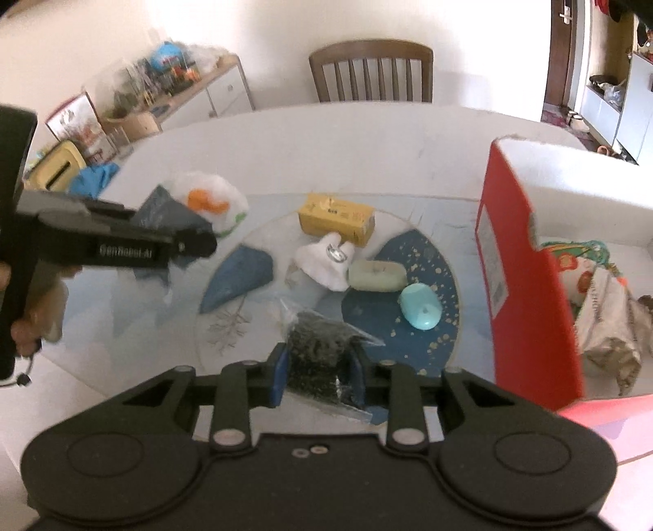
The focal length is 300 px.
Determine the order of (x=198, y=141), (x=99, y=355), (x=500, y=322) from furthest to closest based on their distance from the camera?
1. (x=198, y=141)
2. (x=99, y=355)
3. (x=500, y=322)

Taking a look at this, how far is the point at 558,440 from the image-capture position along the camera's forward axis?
0.146 feet

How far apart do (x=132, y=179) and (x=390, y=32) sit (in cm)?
101.7

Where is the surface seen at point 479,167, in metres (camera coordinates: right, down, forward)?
(0.215, -0.151, 0.350)

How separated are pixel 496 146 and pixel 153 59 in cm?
134.0

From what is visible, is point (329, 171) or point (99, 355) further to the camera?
point (329, 171)

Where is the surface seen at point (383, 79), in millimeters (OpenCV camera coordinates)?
(239, -761, 962)

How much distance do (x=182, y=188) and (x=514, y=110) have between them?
1.359m

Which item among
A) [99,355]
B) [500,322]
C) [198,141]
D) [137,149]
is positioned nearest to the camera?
[500,322]

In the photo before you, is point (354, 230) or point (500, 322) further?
point (354, 230)

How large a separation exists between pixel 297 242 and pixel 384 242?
0.297 feet

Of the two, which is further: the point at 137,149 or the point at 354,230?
the point at 137,149

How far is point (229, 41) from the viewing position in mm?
939

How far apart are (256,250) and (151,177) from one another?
0.361 metres

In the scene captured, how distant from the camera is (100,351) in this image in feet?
0.923

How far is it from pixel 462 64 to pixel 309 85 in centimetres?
63.6

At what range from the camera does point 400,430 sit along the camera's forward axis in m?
0.060

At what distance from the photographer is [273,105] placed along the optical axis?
1.193m

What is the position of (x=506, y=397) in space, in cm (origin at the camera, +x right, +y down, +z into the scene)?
(5.2, 3.3, 6.8)

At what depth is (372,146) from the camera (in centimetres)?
41.3

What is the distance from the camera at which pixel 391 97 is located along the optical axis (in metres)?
1.017

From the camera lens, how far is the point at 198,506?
0.120 feet

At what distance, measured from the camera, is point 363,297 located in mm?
266
